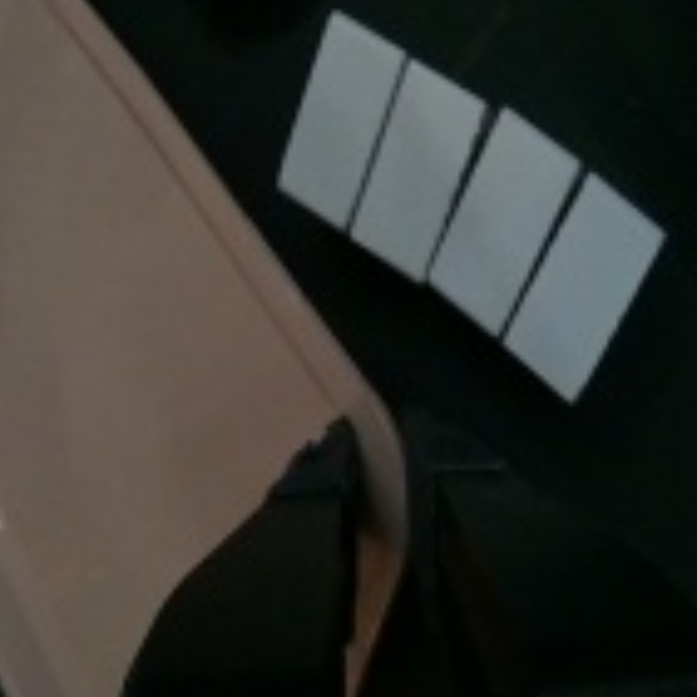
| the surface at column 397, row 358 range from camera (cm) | 23.8 |
